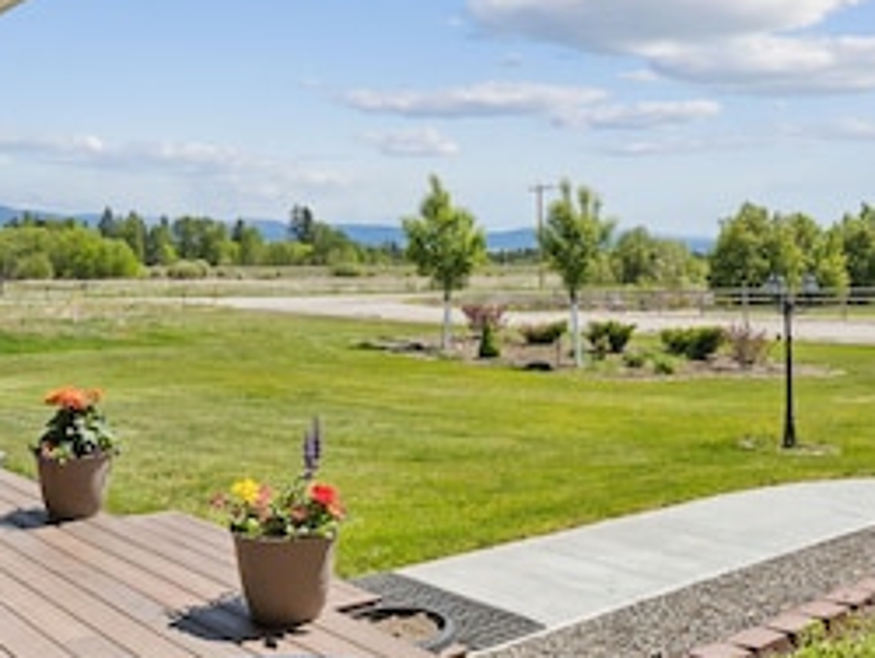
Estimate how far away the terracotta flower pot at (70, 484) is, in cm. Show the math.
Opposite edges: (36, 467), (112, 467)
True size ≈ 30.9 cm
Size in the image = 112 - 36 = 76 px
Focal length ≈ 1110 px
Depth = focal length × true size / size in the image = 1110 × 30.9 / 76 = 451.3 cm
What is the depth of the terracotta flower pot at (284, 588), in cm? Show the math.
Opposite edges: (237, 576), (333, 576)
True size ≈ 27.5 cm
Size in the image = 333 - 237 = 96 px
Depth = focal length × true size / size in the image = 1110 × 27.5 / 96 = 318.0 cm
